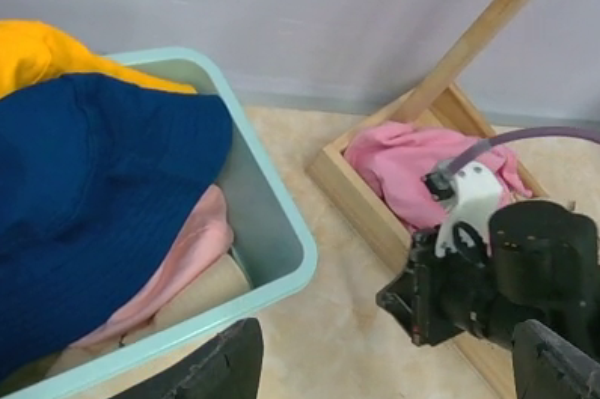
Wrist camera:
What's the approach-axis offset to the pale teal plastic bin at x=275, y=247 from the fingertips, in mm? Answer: 231 millimeters
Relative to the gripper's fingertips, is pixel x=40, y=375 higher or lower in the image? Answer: lower
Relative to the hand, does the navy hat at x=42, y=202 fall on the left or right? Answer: left
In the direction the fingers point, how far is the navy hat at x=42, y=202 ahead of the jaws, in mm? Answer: 161 millimeters
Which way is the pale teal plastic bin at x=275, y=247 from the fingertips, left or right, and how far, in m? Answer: left 0.091 meters
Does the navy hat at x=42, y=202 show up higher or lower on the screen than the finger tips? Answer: higher
